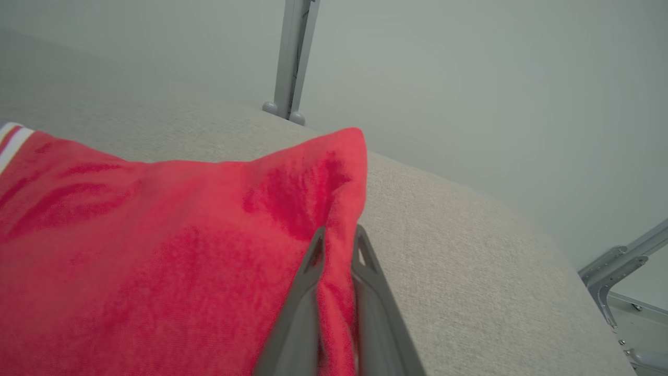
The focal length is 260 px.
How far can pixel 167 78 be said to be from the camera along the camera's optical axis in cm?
32.9

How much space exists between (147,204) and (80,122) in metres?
0.158

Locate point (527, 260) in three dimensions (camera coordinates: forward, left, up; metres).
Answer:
(0.259, -0.198, -0.052)

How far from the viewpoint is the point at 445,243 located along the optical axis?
0.234 meters

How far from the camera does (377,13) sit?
48.9cm

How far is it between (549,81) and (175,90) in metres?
0.656

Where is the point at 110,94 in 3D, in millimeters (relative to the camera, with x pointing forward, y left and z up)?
(256, 228, 118)

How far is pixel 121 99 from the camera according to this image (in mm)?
255

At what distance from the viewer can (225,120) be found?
283 millimetres

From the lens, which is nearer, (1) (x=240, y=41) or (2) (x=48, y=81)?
(2) (x=48, y=81)

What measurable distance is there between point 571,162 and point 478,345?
647mm

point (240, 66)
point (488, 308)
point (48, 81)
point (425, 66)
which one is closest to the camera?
point (488, 308)

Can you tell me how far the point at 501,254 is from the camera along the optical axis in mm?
250

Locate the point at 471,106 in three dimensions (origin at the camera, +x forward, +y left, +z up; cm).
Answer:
(55.5, -30.1, 22.5)

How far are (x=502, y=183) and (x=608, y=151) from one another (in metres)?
0.216

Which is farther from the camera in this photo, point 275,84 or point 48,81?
point 275,84

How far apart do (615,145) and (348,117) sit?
0.596 m

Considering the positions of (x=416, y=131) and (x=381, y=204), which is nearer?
(x=381, y=204)

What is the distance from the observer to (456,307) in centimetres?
18.3

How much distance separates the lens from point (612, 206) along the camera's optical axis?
2.025 ft

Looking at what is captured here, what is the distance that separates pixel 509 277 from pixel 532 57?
0.485 meters

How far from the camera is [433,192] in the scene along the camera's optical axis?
30.6cm

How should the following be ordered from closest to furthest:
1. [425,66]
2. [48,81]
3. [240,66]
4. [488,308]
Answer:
1. [488,308]
2. [48,81]
3. [425,66]
4. [240,66]
